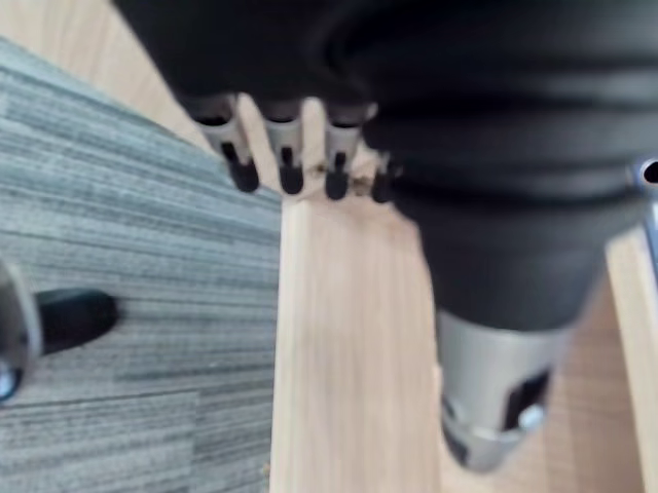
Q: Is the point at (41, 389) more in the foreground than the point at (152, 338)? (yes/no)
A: yes
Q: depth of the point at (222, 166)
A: I'd estimate 509 millimeters.
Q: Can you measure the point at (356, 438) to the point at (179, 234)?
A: Just about 421 millimeters.
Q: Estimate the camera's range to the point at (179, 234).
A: Maybe 448 millimeters.
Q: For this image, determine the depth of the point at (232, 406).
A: I'd estimate 454 millimeters.
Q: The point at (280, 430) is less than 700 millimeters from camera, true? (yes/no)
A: yes
